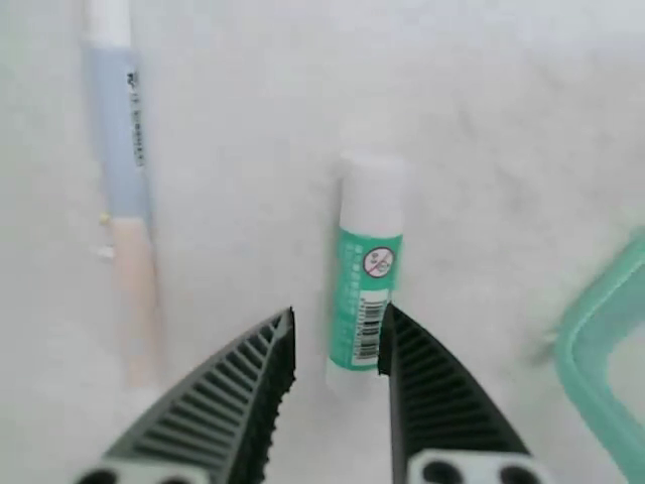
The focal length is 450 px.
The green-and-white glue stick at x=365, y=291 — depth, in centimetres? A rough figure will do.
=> Roughly 15 centimetres.
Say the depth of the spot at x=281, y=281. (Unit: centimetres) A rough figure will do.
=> It's 16 centimetres away.
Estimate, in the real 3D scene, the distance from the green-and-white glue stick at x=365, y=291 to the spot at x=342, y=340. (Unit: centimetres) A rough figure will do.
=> I'd say 2 centimetres.
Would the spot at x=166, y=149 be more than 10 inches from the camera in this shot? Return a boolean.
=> false
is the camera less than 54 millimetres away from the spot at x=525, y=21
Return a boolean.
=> false
